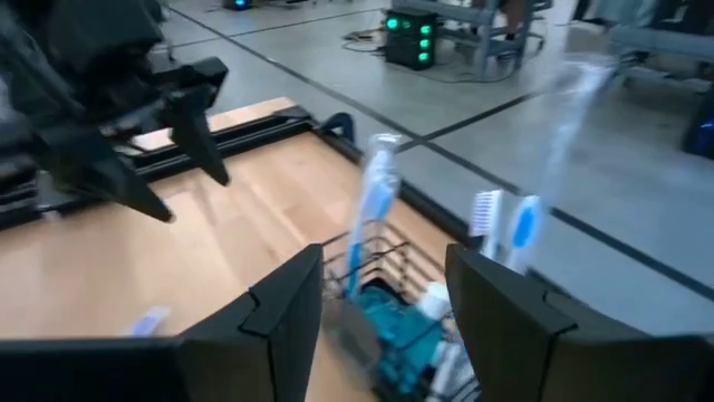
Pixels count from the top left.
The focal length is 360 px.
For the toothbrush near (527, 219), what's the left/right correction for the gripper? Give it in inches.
3.5 to the right
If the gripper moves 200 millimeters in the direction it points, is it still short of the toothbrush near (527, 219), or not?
no
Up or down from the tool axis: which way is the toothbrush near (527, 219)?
down
